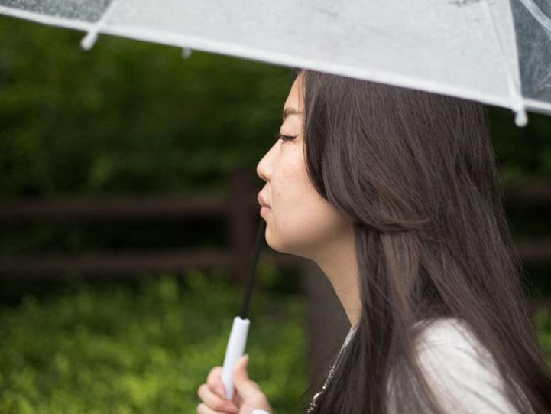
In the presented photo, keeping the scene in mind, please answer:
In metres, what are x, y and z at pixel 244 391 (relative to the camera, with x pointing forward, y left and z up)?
(1.85, 0.07, -0.43)

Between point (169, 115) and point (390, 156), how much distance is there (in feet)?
17.5

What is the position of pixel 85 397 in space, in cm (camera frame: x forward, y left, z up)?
(386, 92, -92)

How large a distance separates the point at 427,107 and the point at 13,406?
2.86 metres

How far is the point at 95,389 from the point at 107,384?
6.5 inches

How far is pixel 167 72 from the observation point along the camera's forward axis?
675 centimetres

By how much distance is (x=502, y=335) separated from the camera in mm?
1530

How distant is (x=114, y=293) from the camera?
616 cm

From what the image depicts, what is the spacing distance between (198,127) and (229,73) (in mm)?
549

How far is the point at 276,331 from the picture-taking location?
516 centimetres

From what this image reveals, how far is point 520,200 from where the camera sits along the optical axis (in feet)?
17.6

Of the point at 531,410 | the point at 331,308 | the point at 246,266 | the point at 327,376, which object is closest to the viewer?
the point at 531,410

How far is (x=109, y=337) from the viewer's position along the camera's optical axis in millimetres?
5115

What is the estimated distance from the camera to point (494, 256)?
163cm

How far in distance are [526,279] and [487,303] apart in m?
0.59

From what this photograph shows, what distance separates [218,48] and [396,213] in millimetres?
492

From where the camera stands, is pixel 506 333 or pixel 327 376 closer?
pixel 506 333

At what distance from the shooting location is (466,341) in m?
1.48

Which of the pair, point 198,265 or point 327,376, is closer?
point 327,376

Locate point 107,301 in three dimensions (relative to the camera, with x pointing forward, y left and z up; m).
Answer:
(5.83, 1.23, -0.69)

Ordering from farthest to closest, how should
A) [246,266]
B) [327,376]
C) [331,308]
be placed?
[246,266], [331,308], [327,376]

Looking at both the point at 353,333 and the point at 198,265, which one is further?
the point at 198,265

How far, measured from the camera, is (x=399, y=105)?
1.58 metres
